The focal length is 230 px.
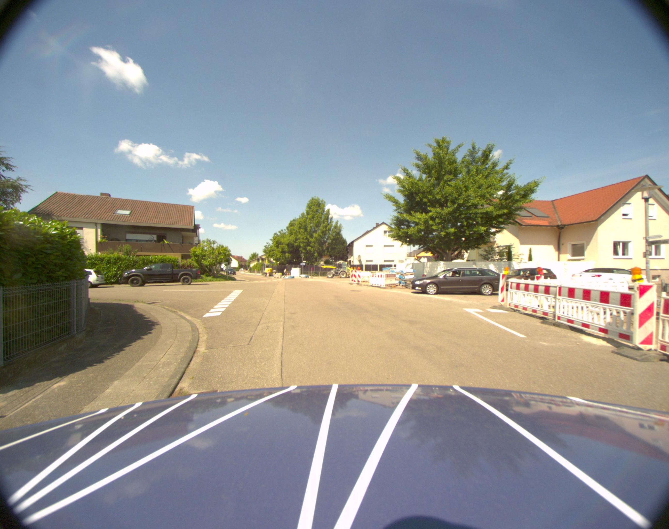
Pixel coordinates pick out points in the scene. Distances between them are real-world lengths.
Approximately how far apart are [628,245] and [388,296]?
71.1ft

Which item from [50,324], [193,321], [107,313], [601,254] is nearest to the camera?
[50,324]

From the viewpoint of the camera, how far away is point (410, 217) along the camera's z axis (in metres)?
16.9

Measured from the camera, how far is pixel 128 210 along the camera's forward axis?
94.3 ft

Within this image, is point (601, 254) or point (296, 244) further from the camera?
point (296, 244)

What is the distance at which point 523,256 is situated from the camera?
20.6 metres

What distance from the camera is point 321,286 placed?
728 inches

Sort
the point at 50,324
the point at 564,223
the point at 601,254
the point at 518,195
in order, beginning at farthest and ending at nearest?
the point at 564,223
the point at 601,254
the point at 518,195
the point at 50,324

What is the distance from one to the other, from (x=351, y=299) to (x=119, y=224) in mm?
29879

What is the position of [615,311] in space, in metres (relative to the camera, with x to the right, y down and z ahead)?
(5.42, 0.85, 4.55)

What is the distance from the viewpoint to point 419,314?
25.6 feet

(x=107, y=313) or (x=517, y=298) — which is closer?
(x=517, y=298)

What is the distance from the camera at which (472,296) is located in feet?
42.5

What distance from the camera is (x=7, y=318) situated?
344cm

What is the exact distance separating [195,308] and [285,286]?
908cm

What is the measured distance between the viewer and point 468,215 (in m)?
15.1

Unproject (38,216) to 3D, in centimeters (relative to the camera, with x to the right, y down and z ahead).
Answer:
(-2965, -507, 2342)

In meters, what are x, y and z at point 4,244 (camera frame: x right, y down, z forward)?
(-4.84, -0.33, 3.43)

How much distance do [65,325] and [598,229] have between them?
29.3m

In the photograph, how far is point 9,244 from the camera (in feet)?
11.6

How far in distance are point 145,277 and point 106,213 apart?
46.4 ft

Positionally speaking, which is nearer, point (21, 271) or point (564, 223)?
point (21, 271)

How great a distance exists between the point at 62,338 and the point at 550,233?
97.8 ft
